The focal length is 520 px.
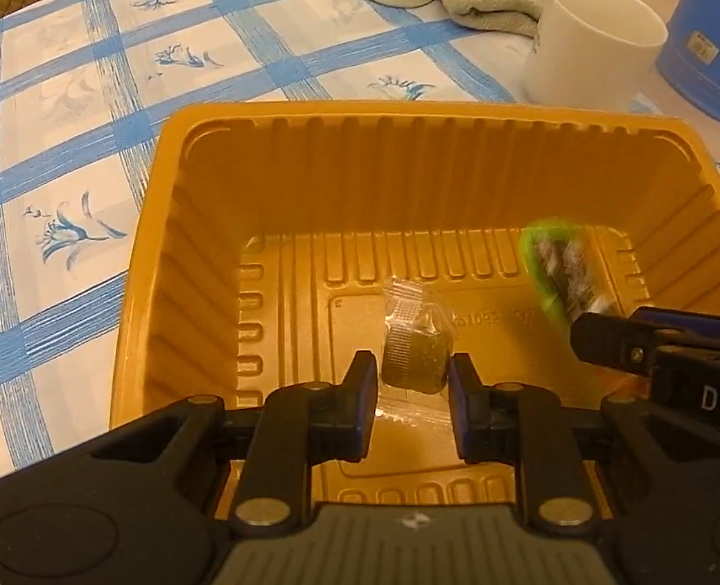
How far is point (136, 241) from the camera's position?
18.2 cm

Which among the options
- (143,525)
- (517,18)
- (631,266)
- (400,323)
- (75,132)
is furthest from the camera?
(517,18)

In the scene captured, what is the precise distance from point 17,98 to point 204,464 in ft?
1.215

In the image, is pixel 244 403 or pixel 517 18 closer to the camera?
pixel 244 403

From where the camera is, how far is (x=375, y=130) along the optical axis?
0.224m

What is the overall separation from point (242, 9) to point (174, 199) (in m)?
0.265

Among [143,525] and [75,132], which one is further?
[75,132]

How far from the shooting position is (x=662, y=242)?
0.810 ft

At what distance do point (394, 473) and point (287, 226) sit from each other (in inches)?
5.14

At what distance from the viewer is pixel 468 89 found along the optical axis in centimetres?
33.4

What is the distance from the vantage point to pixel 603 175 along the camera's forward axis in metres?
0.250

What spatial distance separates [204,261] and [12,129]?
0.740 feet

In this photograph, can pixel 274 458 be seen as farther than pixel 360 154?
No

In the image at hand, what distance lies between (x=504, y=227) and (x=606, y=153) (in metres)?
0.069

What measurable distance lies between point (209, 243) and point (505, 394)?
16.1 centimetres

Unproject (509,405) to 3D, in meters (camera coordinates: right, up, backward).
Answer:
(0.029, -0.023, -0.099)

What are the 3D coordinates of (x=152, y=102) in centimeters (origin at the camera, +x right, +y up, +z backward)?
(-14.3, 12.3, -31.2)

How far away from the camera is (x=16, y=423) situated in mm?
205

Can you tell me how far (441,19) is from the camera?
37.9 cm

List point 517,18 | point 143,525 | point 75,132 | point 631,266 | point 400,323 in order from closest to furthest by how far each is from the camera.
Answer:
point 143,525
point 400,323
point 631,266
point 75,132
point 517,18

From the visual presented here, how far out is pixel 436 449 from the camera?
21.4 centimetres

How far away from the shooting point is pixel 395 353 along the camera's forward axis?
0.159 metres

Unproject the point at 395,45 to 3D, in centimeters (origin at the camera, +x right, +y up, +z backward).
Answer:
(2.4, 18.4, -35.5)
